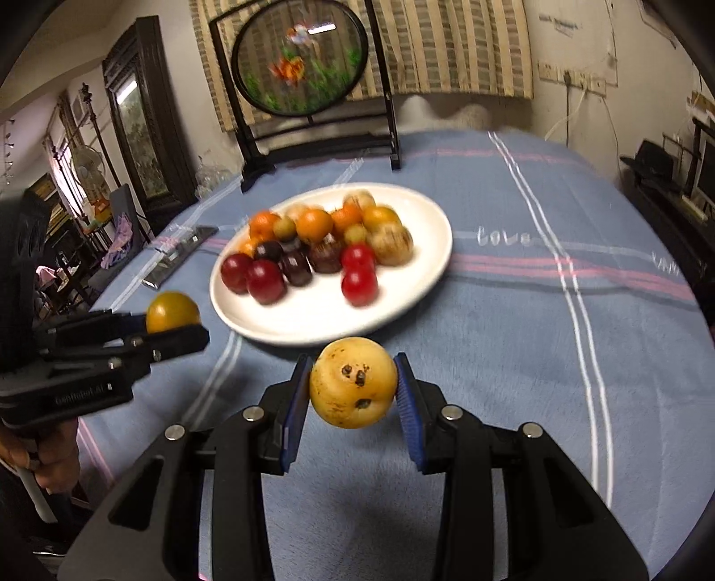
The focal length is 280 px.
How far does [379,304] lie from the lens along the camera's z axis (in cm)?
23.3

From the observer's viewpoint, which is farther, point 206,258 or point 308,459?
point 206,258

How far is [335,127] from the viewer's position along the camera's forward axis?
3.579 ft

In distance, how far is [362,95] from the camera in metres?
0.84

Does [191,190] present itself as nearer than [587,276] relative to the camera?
No

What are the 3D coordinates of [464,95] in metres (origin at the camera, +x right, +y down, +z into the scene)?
(0.444, -0.785, 0.826)

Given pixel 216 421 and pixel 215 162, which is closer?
pixel 216 421

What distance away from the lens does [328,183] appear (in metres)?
0.47

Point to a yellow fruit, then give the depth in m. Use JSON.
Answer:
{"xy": [353, 381], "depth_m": 0.096}

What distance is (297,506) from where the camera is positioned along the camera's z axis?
0.424 feet

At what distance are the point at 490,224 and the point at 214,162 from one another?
5.375 feet

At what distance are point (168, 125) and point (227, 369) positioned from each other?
164.2 centimetres

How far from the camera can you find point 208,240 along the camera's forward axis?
1.354 feet

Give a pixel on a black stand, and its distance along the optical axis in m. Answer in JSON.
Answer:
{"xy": [300, 58], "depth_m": 0.396}

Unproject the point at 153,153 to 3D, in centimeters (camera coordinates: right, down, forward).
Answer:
(-120.1, -82.8, 116.8)

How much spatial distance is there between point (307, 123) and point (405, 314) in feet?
1.61

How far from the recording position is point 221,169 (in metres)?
1.40

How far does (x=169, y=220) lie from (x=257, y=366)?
5.920ft

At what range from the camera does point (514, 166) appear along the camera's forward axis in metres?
0.38
